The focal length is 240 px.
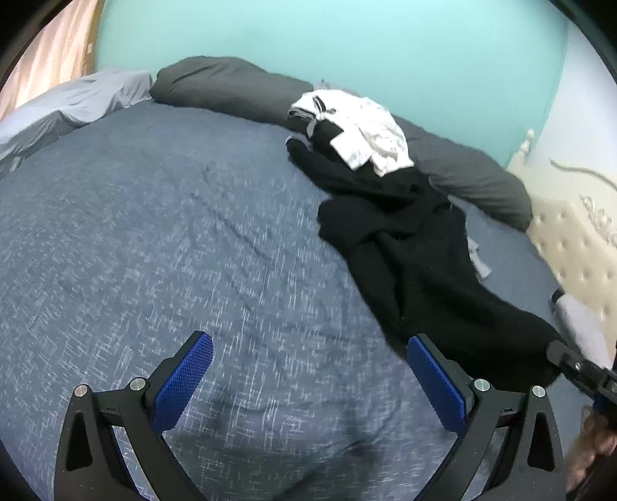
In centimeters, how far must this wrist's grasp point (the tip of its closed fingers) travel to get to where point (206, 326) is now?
12.0

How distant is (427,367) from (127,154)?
22.92 inches

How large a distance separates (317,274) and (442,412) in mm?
236

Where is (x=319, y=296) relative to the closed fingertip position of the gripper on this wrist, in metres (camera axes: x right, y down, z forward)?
(0.012, 0.004, 0.140)

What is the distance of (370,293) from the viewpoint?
279mm

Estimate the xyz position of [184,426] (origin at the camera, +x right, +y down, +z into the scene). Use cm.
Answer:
(-9.7, 12.7, 13.4)

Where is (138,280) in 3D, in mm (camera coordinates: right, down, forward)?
(-177, 18, 201)

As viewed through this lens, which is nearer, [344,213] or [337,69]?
[344,213]

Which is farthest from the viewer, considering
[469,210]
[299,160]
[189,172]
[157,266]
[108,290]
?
[469,210]

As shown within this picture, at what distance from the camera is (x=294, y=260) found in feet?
0.974

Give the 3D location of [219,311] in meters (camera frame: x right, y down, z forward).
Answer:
(-0.086, 0.047, 0.217)

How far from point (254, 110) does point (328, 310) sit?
0.702 m

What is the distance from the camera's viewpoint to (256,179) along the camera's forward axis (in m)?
0.413

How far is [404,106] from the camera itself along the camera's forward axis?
0.863 meters

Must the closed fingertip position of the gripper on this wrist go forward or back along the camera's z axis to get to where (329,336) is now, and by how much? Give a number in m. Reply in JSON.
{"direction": "forward", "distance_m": 0.109}

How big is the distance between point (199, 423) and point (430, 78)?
52.07 inches

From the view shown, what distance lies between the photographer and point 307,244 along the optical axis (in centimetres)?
32.7

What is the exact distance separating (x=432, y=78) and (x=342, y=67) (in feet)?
1.396

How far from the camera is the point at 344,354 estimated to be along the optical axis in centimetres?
23.0

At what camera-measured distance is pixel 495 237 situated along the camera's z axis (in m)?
0.688

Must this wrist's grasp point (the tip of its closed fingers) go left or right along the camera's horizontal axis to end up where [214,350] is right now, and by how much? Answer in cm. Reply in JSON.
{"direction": "left", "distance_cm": 8.2}

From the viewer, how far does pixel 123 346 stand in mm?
152

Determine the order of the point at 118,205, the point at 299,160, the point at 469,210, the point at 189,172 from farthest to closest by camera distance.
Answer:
the point at 469,210 > the point at 299,160 > the point at 189,172 > the point at 118,205

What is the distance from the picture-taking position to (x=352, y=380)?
213mm

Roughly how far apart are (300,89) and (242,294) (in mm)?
762

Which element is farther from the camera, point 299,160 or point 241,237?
point 299,160

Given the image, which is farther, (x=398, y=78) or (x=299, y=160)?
(x=398, y=78)
